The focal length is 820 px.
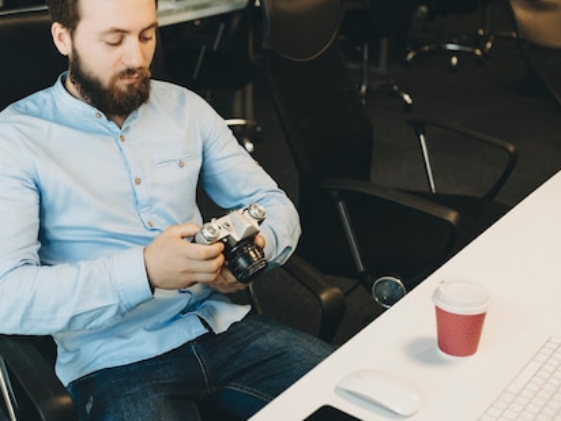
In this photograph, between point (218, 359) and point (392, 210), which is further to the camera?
point (392, 210)

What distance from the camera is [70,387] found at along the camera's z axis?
1.45 m

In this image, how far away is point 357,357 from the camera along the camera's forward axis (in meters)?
1.19

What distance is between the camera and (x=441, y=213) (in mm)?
1782

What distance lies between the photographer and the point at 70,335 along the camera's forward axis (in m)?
1.49

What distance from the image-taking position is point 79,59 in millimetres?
1510

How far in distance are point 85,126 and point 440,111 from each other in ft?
12.1

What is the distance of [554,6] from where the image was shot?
268 cm

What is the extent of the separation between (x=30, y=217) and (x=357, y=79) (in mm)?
4298

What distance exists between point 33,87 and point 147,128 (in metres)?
0.26

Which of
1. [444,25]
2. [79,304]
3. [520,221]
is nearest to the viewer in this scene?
[79,304]

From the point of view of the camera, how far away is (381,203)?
7.75 ft

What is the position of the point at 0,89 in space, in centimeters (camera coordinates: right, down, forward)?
(-55, -24, 159)

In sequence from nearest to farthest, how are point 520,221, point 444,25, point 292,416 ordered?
point 292,416 < point 520,221 < point 444,25

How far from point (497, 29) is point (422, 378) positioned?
6475 mm

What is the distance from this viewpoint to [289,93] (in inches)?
82.9

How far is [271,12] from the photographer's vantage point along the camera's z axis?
2019 mm

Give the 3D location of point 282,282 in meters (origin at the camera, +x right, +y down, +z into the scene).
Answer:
(0.01, 0.26, 2.95)

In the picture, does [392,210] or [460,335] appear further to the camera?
[392,210]

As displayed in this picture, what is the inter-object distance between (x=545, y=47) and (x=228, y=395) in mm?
1660

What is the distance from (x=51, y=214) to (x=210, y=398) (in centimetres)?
44

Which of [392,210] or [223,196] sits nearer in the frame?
[223,196]

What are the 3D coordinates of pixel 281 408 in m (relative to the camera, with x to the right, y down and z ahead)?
(0.00, 0.26, 1.08)
